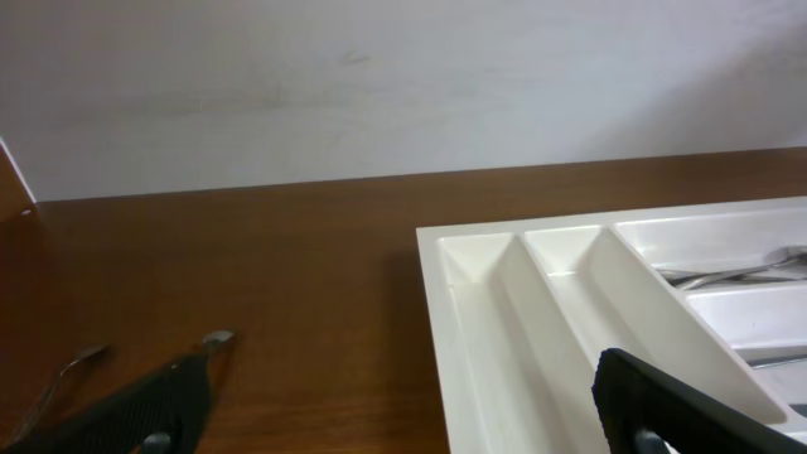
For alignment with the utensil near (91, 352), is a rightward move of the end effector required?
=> no
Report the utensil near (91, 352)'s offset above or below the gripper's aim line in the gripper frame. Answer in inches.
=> Go 6.6 in down.
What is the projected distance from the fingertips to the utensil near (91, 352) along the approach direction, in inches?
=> About 7.2 in along the axis.
